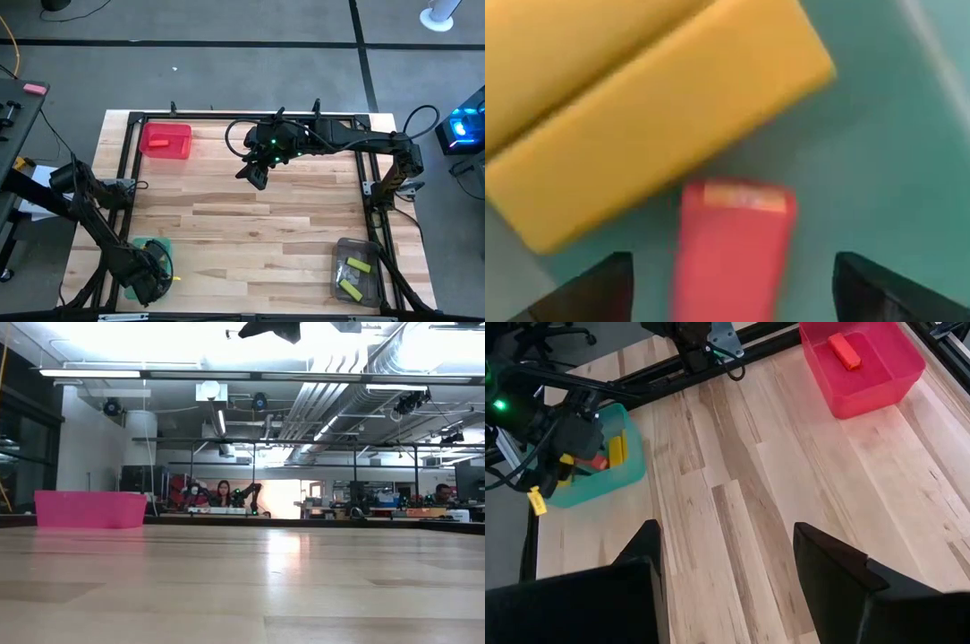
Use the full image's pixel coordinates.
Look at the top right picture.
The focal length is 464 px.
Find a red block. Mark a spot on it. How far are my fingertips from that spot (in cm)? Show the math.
Where the fingertips would meet: pixel (739, 275), depth ≈ 11.0 cm
Red block: pixel (729, 319), depth ≈ 10.9 cm
Forward = object depth - fingertip depth = 10.9 - 11.0 = -0.1 cm
Right of the fingertips ≈ -0.2 cm
Down from the fingertips ≈ 1.1 cm
Distance = √(forward² + right² + down²) = √((-0.1)² + (-0.2)² + 1.1²) = 1.1 cm
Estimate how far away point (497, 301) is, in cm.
13.4
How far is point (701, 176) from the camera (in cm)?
11.6
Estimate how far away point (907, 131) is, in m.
0.112
